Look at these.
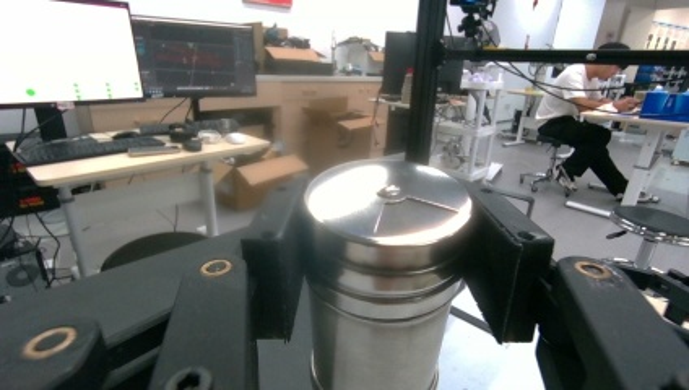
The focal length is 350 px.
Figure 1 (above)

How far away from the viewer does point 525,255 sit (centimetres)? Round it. 7 centimeters.
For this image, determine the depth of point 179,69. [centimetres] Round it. 153 centimeters.
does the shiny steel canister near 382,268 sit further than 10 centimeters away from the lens Nope.
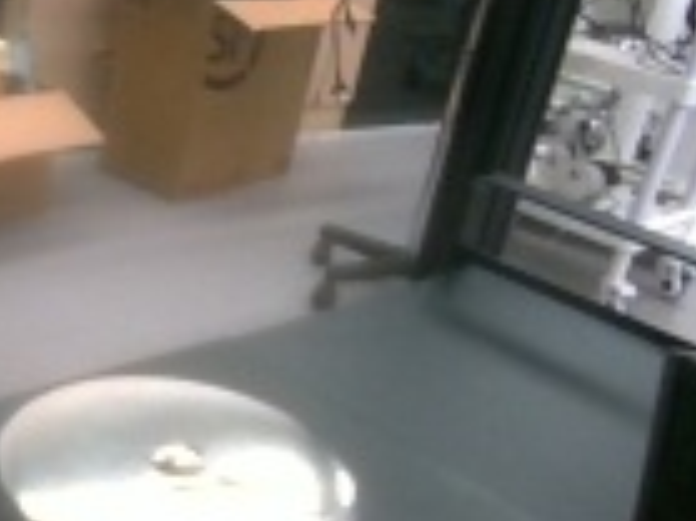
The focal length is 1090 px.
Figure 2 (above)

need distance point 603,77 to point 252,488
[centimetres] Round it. 261 centimeters.
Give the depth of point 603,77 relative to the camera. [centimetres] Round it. 264 centimeters.
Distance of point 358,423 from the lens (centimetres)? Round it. 30 centimeters.
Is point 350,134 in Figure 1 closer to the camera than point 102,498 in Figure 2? Nope.
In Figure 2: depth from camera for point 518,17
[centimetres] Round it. 141 centimeters.
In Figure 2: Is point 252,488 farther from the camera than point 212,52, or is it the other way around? Point 212,52.
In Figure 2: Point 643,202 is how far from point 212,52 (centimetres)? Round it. 102 centimeters.
